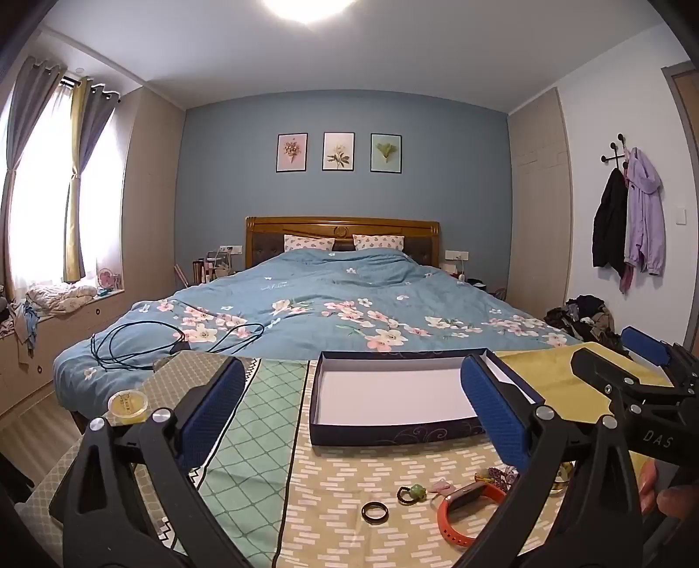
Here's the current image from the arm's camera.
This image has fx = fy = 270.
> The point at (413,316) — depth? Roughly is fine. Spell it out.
Three feet
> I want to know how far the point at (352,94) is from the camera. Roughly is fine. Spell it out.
Seven feet
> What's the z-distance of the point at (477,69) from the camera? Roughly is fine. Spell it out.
Five feet
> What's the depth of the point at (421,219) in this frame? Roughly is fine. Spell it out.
Eight feet
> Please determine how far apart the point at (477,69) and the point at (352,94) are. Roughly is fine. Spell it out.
Four feet
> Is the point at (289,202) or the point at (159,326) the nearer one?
The point at (159,326)
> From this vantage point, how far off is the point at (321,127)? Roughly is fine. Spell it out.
Eight feet
